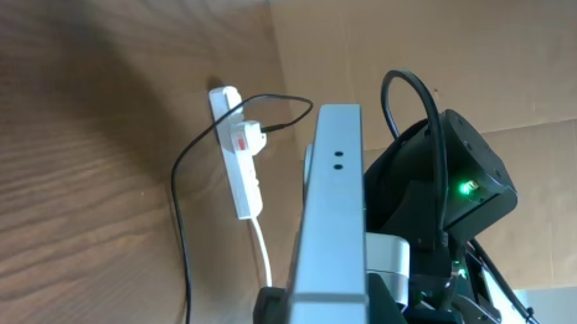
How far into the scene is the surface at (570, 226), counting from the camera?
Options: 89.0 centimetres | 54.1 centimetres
89.0 centimetres
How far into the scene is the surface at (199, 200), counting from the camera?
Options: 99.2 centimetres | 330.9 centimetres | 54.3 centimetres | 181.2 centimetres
54.3 centimetres
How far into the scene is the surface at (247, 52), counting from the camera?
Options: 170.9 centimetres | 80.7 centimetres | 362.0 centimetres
80.7 centimetres
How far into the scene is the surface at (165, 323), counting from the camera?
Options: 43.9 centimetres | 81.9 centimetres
43.9 centimetres
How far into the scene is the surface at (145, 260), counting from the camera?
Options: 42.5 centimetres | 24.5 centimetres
42.5 centimetres
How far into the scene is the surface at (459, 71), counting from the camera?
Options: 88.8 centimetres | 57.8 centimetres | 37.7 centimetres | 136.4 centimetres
88.8 centimetres
